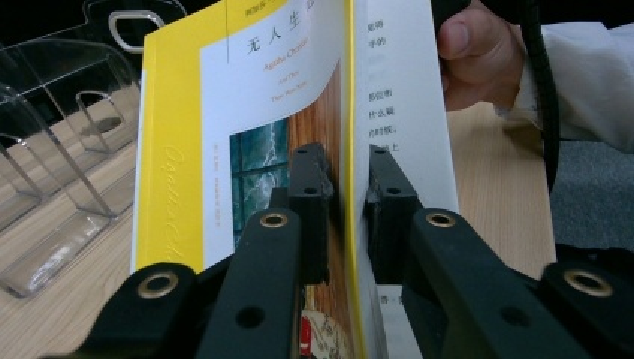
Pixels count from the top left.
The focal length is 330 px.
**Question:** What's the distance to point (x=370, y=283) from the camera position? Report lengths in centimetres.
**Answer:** ~8.7 centimetres.

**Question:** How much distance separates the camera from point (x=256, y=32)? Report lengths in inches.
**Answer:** ~6.8 inches.

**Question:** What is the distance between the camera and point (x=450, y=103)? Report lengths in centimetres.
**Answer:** ~24.5 centimetres.

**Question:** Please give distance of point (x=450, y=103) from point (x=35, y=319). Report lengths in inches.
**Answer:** ~12.9 inches.

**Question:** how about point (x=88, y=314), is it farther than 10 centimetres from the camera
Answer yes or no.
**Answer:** Yes.

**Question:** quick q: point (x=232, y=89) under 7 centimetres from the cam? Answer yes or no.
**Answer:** No.

